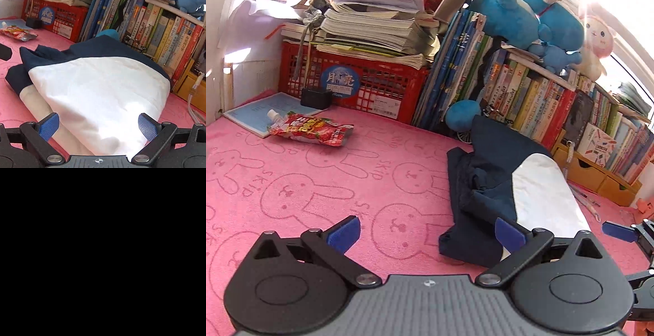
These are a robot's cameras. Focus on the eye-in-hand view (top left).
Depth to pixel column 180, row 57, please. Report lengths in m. ~0.408 metres
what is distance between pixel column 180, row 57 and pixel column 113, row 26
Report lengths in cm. ~24.1 centimetres
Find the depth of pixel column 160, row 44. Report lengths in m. ~0.436 metres
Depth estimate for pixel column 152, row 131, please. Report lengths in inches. ~4.1 inches
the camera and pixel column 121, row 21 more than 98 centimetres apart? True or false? false
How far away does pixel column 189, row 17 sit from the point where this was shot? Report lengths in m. ~0.359 metres
